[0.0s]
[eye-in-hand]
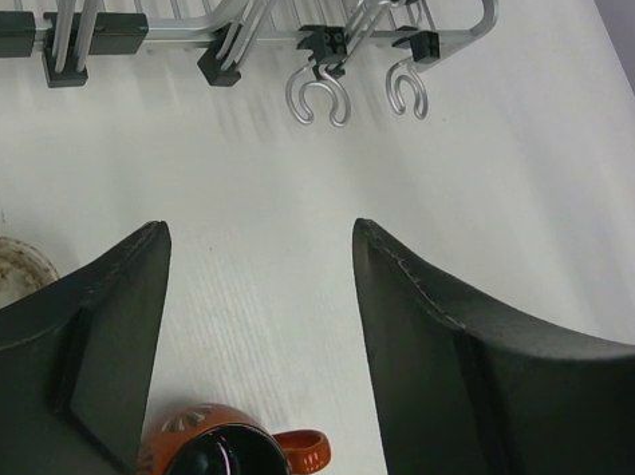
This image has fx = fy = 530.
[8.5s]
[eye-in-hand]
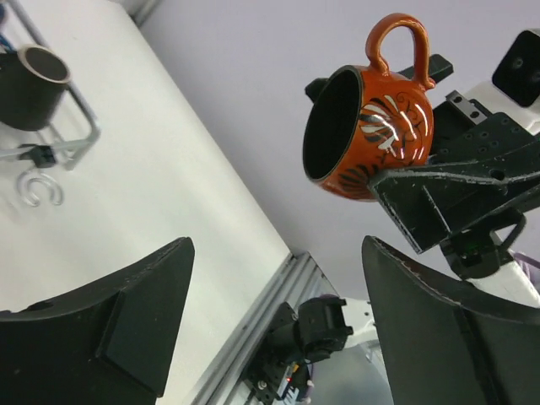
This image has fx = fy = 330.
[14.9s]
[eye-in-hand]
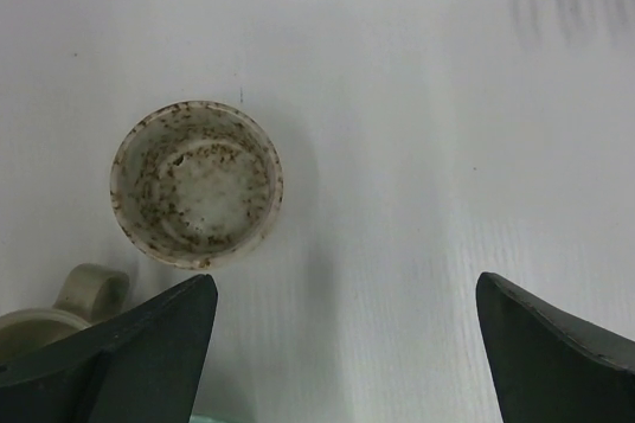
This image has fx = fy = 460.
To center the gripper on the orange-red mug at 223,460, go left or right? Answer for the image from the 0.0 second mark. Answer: Easy: left.
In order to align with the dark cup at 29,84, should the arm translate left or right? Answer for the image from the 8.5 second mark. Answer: Left, that's it.
